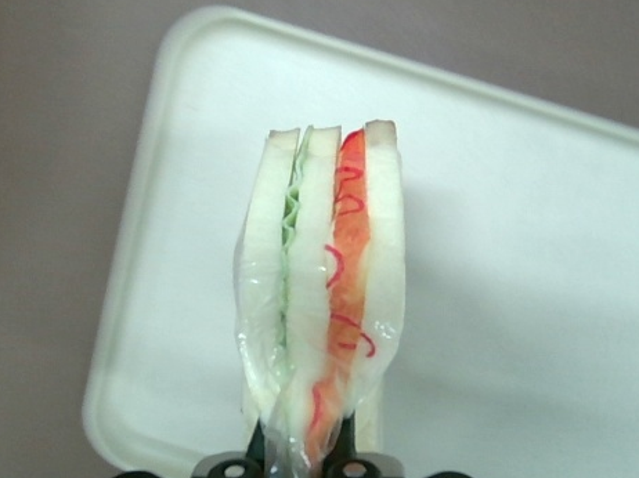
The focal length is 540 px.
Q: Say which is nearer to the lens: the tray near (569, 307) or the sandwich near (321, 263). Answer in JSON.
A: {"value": "sandwich"}
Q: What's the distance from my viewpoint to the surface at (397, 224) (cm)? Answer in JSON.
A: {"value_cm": 16.7}
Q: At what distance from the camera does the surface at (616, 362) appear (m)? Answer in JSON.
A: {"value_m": 0.283}
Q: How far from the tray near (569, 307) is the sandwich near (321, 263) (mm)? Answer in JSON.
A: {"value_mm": 184}
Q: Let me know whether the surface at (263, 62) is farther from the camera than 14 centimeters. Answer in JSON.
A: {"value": true}
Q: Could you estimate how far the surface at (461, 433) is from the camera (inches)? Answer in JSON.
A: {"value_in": 11.8}
